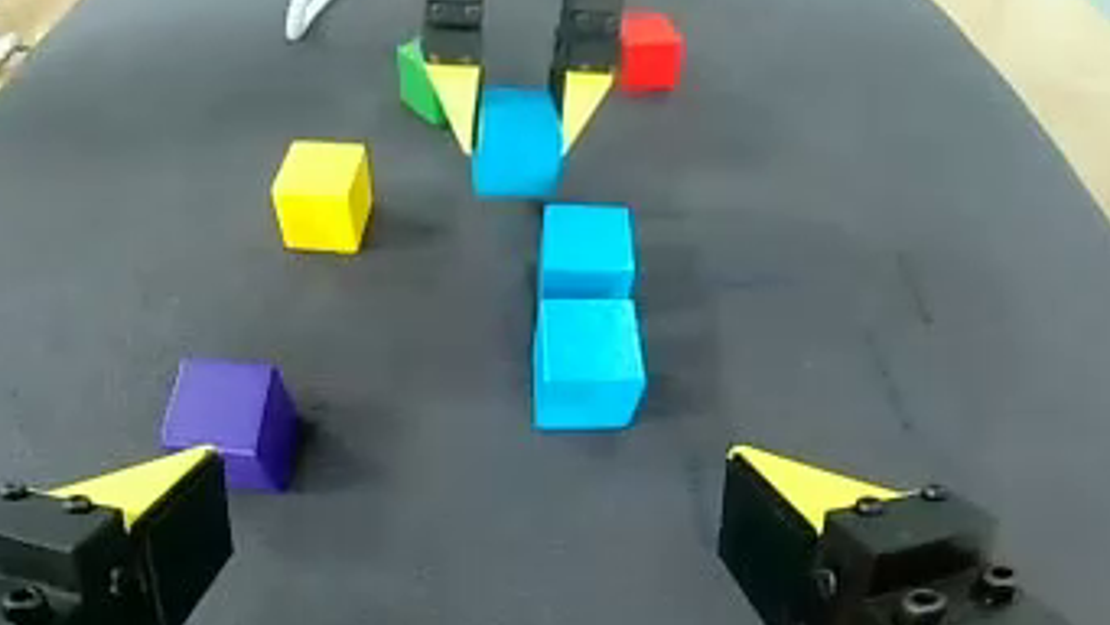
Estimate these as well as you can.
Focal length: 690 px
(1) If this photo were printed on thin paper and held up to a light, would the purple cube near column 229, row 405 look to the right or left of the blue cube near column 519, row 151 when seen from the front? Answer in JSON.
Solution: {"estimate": "left"}
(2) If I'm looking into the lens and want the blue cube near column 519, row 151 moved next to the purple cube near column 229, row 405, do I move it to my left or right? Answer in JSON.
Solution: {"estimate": "right"}
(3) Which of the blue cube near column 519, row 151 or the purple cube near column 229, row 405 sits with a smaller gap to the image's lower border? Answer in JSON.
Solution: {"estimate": "the purple cube"}
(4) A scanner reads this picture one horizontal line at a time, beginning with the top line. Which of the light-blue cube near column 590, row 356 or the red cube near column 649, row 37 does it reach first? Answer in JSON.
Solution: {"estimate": "the red cube"}
